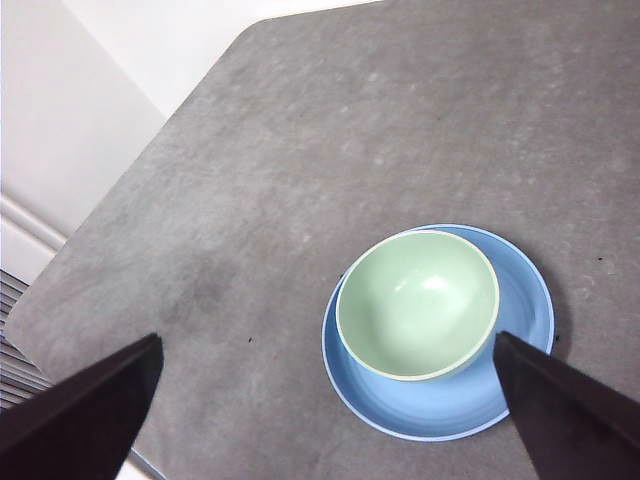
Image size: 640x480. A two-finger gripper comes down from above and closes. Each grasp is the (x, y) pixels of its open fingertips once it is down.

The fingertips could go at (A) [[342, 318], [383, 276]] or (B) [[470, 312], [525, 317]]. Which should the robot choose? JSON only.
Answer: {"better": "B", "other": "finger_hits_object"}

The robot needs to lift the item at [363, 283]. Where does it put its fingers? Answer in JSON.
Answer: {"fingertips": [[343, 358], [408, 320]]}

